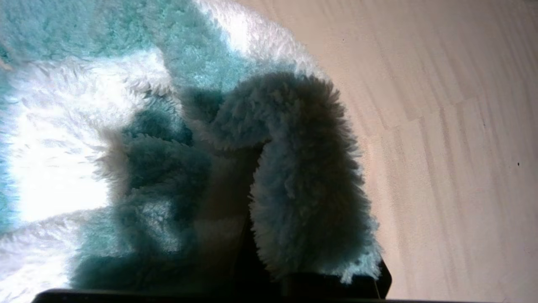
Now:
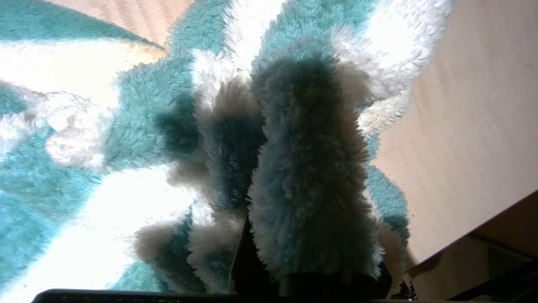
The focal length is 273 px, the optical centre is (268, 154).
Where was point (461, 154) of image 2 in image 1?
out of view
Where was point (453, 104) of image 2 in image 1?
[476, 279]
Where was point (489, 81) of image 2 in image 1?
[503, 259]
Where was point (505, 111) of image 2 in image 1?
[514, 285]
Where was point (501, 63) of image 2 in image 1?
[512, 246]
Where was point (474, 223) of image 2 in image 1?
out of view
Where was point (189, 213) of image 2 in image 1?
out of view
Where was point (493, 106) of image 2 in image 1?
[506, 281]
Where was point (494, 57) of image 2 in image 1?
[507, 241]
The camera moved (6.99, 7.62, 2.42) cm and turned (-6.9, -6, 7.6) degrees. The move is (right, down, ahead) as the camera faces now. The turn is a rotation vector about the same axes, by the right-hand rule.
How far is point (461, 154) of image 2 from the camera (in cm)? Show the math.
In image 1: out of view, so can't triangulate
Estimated depth ≈ 16.6 cm
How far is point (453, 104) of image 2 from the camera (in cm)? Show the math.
In image 1: (476, 279)
Lens distortion: small
Without the rotation = (476, 279) rotated by (6.9, 6, -7.6) degrees = (529, 219)
Parallax in y = 219 − 104 = 115 px
Pixels from centre = 219 − 154 = 65 px
Depth = (focal length × move down − pixels from centre × move ahead) / parallax = (273 × 7.62 − 65 × 2.42) / 115 = (2080.26 − 157.3) / 115 = 1922.96 / 115 = 16.7 cm
